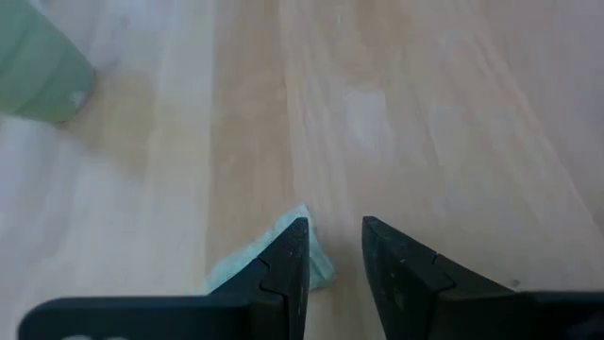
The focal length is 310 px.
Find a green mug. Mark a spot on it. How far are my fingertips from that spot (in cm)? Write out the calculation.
Where the fingertips would meet: at (332, 226), depth ≈ 11.0 cm
Green mug: at (47, 71), depth ≈ 21.0 cm
Forward = object depth − fingertip depth = 21.0 − 11.0 = 10.0 cm
Right of the fingertips ≈ -18.9 cm
Down from the fingertips ≈ -9.0 cm
Distance = √(forward² + right² + down²) = √(10.0² + (-18.9)² + (-9.0)²) = 23.2 cm
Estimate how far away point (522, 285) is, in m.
0.091
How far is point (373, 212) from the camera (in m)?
0.117
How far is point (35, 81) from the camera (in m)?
0.206
